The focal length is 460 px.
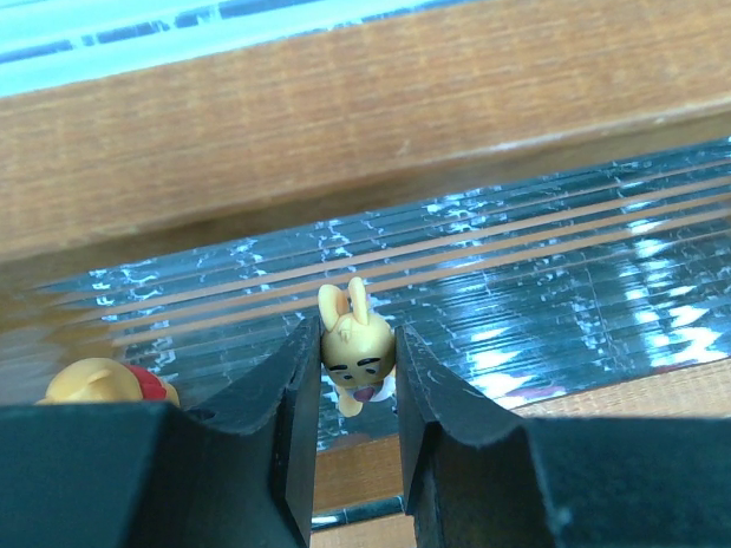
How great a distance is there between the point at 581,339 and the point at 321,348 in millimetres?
255

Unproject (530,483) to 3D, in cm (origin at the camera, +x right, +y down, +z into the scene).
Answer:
(1.5, 1.9, 4.0)

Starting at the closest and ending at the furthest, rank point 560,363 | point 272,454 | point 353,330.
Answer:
1. point 272,454
2. point 353,330
3. point 560,363

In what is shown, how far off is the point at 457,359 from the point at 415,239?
0.099m

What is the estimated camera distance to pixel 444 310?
341 millimetres

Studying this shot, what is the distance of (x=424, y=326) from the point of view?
0.337 m

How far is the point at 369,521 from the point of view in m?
0.276

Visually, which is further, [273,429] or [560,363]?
[560,363]

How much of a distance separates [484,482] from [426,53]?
4.7 cm

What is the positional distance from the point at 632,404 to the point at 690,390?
0.072ft

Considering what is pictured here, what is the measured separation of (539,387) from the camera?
31.6cm

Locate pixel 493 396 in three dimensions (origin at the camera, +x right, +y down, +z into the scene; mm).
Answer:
(88, 84, 316)

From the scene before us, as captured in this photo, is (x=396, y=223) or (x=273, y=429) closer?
(x=273, y=429)

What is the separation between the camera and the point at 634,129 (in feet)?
0.160

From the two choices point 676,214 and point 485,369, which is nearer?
point 485,369

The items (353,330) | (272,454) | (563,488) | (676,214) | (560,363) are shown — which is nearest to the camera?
(563,488)

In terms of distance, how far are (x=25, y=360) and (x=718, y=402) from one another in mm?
313

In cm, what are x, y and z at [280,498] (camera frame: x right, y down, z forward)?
(-1.2, 3.2, 6.5)

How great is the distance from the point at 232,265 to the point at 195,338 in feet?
0.205

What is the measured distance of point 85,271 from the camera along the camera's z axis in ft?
0.172

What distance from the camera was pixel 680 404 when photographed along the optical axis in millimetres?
160

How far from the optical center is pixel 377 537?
0.880 feet

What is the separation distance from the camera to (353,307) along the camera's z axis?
0.448 feet
